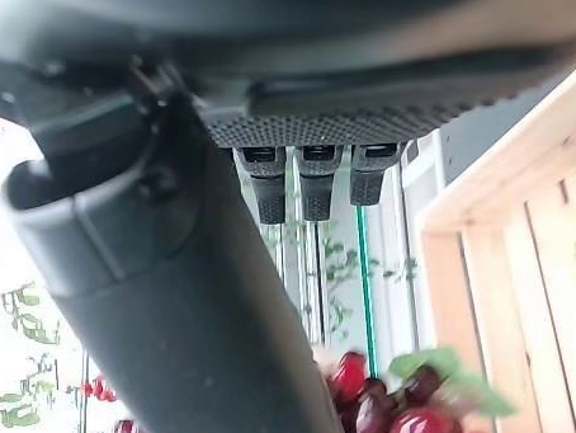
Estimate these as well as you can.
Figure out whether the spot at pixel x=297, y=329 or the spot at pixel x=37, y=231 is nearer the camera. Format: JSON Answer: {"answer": "spot at pixel x=37, y=231"}
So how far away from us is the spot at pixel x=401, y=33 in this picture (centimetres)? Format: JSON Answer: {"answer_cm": 4.8}
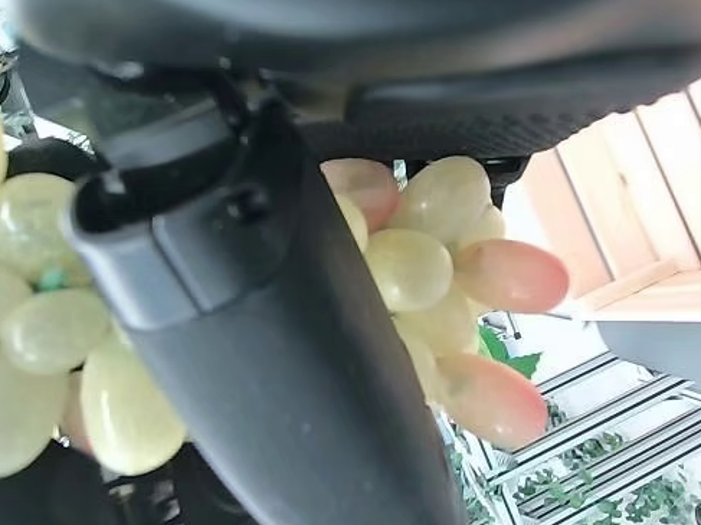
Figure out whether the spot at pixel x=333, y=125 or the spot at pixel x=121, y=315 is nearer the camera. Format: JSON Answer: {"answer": "spot at pixel x=121, y=315"}
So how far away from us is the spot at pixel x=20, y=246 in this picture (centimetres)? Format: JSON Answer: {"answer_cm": 9.3}
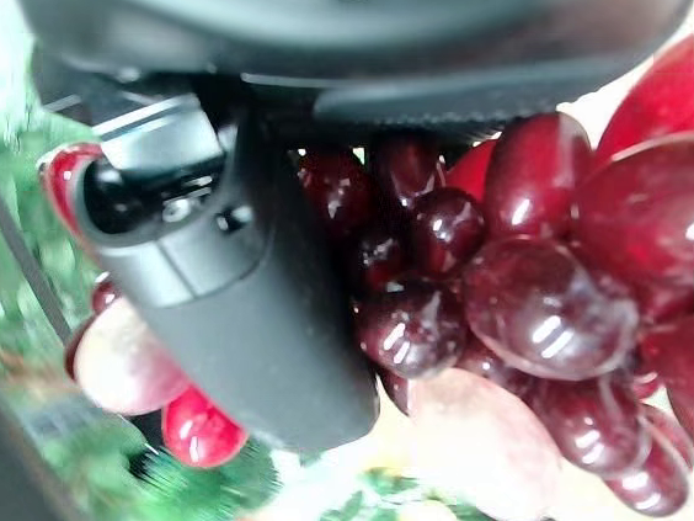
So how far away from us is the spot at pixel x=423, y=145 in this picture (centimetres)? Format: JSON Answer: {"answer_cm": 8.7}
